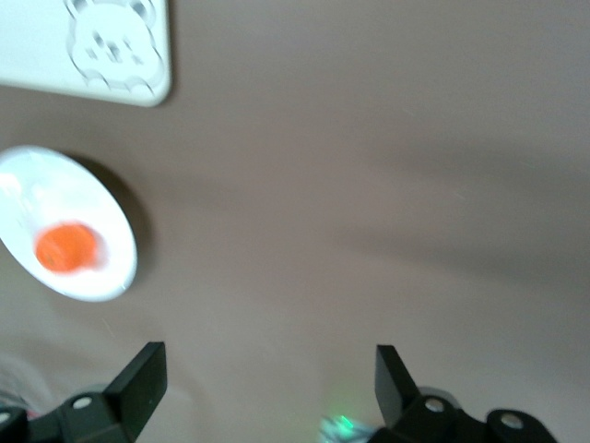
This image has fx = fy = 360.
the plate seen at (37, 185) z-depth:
48.6 centimeters
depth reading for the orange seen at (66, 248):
47.0 centimeters
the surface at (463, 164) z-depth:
37.0 centimeters
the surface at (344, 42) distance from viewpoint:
34.5 centimeters
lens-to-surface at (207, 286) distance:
51.5 centimeters
